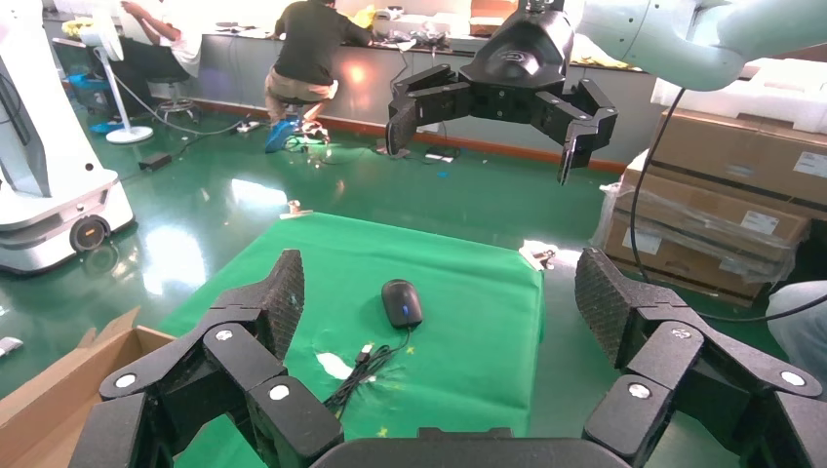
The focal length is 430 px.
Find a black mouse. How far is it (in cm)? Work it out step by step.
Position in the image: (401, 301)
Edges: (394, 280), (411, 330)
Size in pixels = sqrt((411 - 394)**2 + (330 - 280)**2) = 53 px
True size ~ 8.9 cm
Distance from the camera = focal length * true size / size in pixels = 430 * 8.9 / 53 = 72.2 cm
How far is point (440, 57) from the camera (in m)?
2.992
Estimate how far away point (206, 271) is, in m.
1.985
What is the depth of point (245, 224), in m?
2.327
